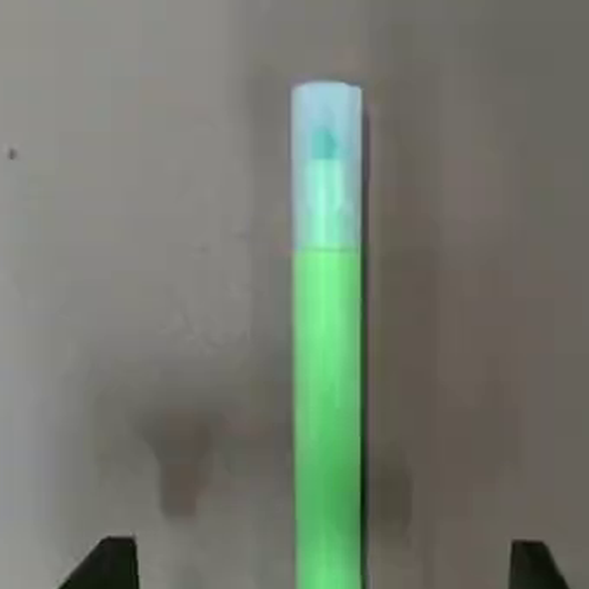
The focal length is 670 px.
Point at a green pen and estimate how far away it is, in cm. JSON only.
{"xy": [328, 380], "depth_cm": 15.5}
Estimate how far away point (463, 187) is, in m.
0.152
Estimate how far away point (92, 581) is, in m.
0.121
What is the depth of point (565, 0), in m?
0.146
